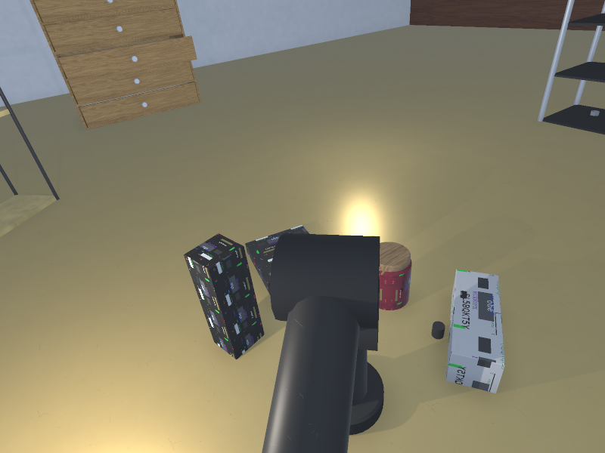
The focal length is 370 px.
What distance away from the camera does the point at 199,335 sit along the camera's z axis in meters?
0.718

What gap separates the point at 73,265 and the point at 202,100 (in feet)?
5.318

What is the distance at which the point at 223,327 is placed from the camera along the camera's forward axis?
0.623 meters

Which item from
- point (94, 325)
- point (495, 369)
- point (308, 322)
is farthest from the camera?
point (94, 325)

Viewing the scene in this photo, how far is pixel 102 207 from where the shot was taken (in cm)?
121.6

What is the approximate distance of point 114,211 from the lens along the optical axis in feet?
3.888

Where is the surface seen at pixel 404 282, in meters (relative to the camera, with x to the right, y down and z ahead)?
(0.188, 0.104, 0.683)

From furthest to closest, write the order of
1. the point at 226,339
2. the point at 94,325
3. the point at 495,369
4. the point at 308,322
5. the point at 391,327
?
the point at 94,325 > the point at 391,327 > the point at 226,339 > the point at 495,369 > the point at 308,322

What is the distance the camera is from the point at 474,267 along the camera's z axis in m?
0.800

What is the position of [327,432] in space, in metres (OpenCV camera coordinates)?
(0.019, 0.156, 0.278)

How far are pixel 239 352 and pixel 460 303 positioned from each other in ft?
1.296

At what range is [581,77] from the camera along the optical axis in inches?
51.10

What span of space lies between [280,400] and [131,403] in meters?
0.440

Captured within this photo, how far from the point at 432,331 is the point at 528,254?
1.104 feet

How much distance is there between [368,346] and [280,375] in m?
0.159

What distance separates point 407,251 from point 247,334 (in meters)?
0.330

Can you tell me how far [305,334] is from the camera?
1.024ft

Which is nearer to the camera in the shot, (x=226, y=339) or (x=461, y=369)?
(x=461, y=369)

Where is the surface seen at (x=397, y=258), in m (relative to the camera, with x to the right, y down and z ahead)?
(0.173, 0.059, 0.674)

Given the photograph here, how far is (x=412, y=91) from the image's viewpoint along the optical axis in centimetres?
199.4

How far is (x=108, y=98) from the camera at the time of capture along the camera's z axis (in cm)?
199.0

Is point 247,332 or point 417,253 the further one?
point 417,253
